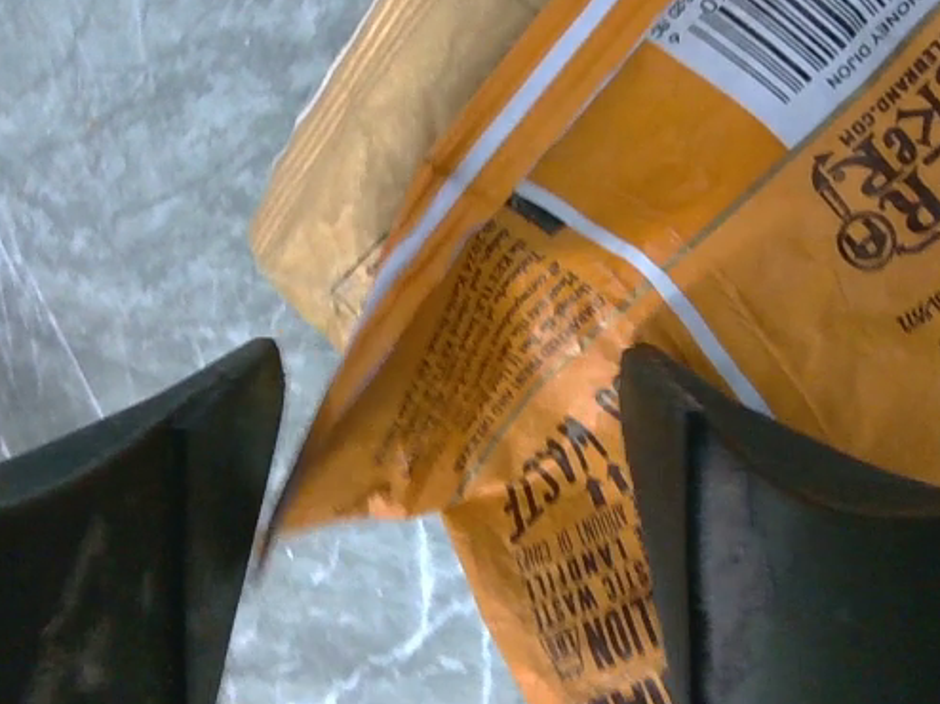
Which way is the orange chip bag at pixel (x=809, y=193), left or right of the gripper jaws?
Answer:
Measured against the claw, the orange chip bag at pixel (x=809, y=193) lies right.
